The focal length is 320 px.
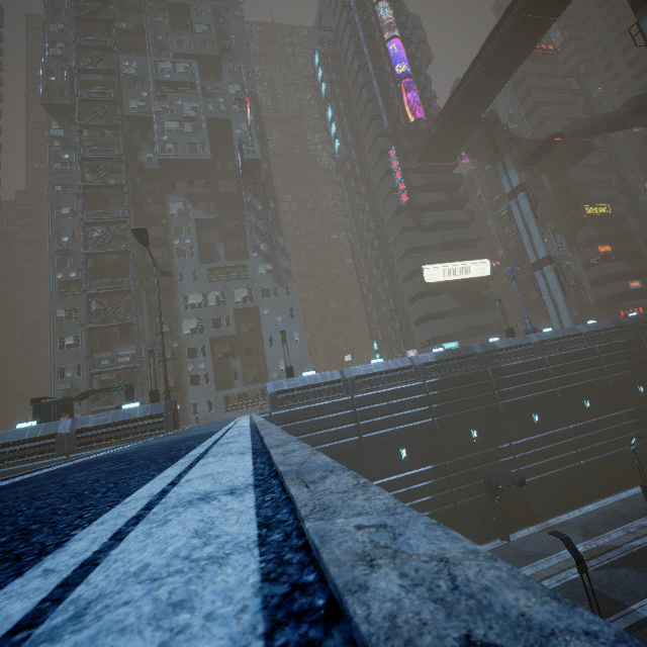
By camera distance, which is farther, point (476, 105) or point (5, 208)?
point (5, 208)

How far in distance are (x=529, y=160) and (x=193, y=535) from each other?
49.8 meters

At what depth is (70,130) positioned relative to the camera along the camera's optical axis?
3900cm

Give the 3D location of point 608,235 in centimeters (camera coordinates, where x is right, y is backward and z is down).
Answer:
(4255, -4838, -1323)

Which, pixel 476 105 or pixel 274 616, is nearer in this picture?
pixel 274 616

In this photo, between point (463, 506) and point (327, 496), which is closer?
point (327, 496)

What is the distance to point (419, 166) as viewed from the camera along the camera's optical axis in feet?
151

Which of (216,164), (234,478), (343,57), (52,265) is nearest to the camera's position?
(234,478)

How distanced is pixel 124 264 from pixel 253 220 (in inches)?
609

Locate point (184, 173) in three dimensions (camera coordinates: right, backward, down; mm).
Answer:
(-17228, -40094, -18606)

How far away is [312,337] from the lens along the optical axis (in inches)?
2498

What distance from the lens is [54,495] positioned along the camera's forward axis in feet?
8.27

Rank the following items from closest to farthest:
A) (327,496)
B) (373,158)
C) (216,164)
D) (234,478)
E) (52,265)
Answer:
(327,496), (234,478), (52,265), (216,164), (373,158)

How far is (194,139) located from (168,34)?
67.5ft

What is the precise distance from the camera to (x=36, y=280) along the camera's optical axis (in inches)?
2499

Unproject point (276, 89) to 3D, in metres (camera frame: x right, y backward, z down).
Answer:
(-11.42, -78.56, -56.84)

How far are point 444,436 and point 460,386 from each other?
411 centimetres

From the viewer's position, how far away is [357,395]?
23797 mm

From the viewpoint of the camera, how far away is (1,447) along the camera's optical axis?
18.9 metres

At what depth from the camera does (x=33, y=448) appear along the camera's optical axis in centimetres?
1928

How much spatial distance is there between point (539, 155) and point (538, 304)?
22359 millimetres

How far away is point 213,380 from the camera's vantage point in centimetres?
3528

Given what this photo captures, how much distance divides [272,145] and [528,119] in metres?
50.7
